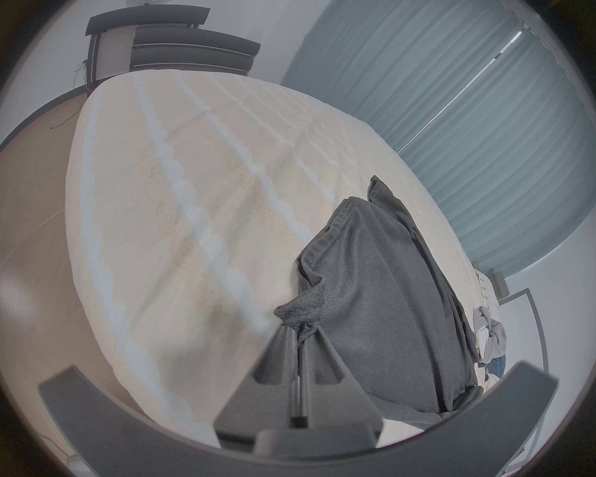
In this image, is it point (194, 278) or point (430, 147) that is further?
point (430, 147)

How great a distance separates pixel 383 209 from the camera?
0.269 metres

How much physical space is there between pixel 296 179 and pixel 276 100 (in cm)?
29.7

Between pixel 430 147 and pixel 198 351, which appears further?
pixel 430 147

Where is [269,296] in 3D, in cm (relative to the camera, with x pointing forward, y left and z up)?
(10.6, 1.9, -4.0)

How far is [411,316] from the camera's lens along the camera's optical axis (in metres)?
0.169

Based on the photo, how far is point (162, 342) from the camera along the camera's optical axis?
62mm

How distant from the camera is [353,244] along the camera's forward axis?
0.173m

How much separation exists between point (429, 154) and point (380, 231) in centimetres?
153.2

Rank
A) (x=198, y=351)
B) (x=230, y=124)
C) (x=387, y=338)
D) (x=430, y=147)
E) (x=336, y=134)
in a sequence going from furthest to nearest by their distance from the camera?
1. (x=430, y=147)
2. (x=336, y=134)
3. (x=230, y=124)
4. (x=387, y=338)
5. (x=198, y=351)

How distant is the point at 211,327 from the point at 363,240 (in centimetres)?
17.4

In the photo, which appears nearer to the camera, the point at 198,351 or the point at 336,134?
the point at 198,351

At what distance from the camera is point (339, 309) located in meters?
0.125

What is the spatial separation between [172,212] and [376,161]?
522 millimetres

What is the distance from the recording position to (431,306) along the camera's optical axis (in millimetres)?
212

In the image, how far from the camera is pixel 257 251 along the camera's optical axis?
0.118 metres

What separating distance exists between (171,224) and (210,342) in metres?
0.080

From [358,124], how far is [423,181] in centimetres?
97.1

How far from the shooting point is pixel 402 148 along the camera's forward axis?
120.5cm

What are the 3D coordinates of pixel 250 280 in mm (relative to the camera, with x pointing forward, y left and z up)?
(105, 32, -29)

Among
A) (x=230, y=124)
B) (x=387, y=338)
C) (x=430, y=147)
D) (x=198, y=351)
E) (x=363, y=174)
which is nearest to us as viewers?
(x=198, y=351)

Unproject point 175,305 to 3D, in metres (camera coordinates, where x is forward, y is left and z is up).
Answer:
(0.074, 0.070, -0.038)

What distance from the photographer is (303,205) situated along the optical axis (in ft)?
0.546
